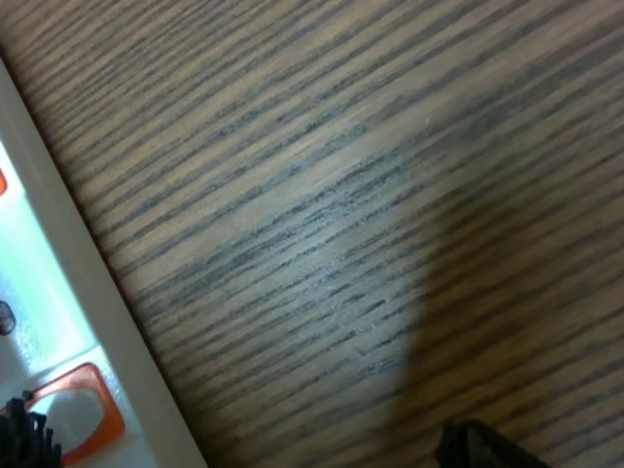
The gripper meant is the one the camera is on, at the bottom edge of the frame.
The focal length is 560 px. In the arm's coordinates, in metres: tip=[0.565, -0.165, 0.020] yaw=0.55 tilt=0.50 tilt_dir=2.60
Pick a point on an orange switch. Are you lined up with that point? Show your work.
Orange switch: pixel (93, 417)
Going straight down, the gripper lands at: (283, 408)
Error right in the picture ≈ -0.032 m
Error up in the picture ≈ 0.001 m
Picture right, in the arm's axes = (cos(yaw), sin(yaw)) = (cos(0.55), sin(0.55)) = (0.853, 0.523)
Picture up, in the arm's axes = (-sin(yaw), cos(yaw)) = (-0.523, 0.853)
Move = error right × picture right + error up × picture up = -0.032 × (0.853, 0.523) + 0.001 × (-0.523, 0.853) = (-0.028, -0.016) m
Target = tip + move = (0.565, -0.165) + (-0.028, -0.016) = (0.537, -0.181) m
Length of the move = √((-0.028)² + (-0.016)²) = 0.032 m
Lined up (within 0.02 m)? 0.032 ≥ 0.02, so no
